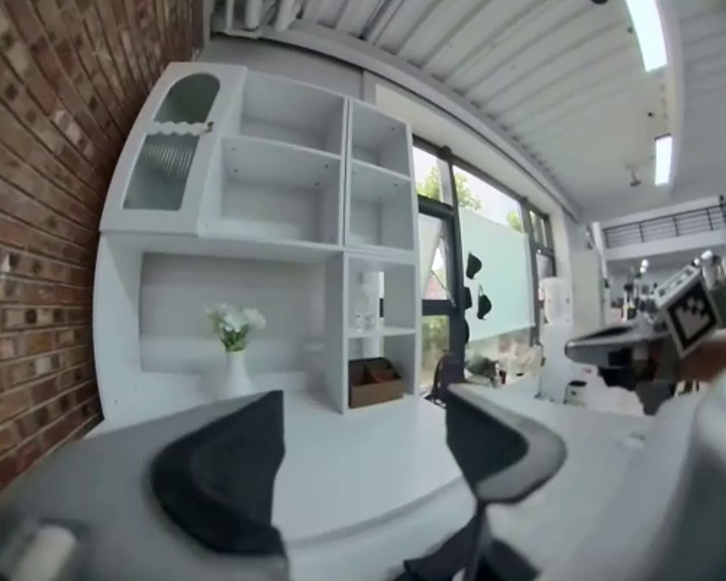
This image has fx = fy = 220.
What's the length of the vector from pixel (560, 255) to pixel (284, 167), in centimetres? Answer in a sentence. The actual distance between pixel (560, 255) and pixel (284, 167) is close to 384.3 cm.
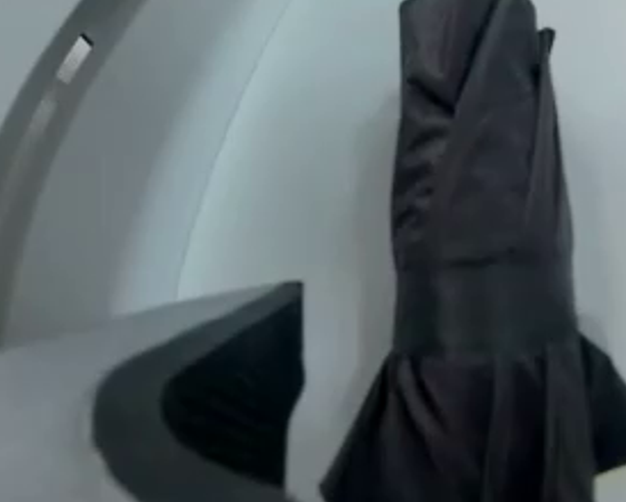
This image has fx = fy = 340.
What's the length of the vector from pixel (275, 217) to pixel (266, 108), in centimetres? Answer in a sentence. The actual distance between pixel (275, 217) and pixel (266, 108) is close to 6.3 cm.
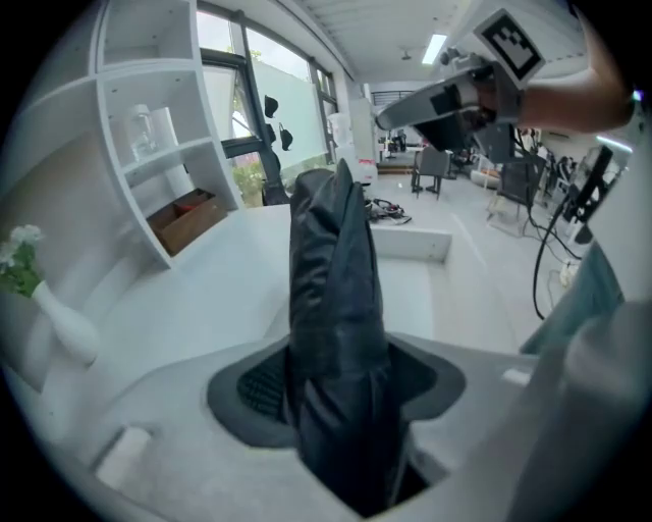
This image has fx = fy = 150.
What's the length of the vector from the umbrella at (335, 307) to the drawer at (414, 245), in centimetres? Answer in a sentence. The actual distance between the umbrella at (335, 307) and the drawer at (414, 245) is close to 31.8 cm.
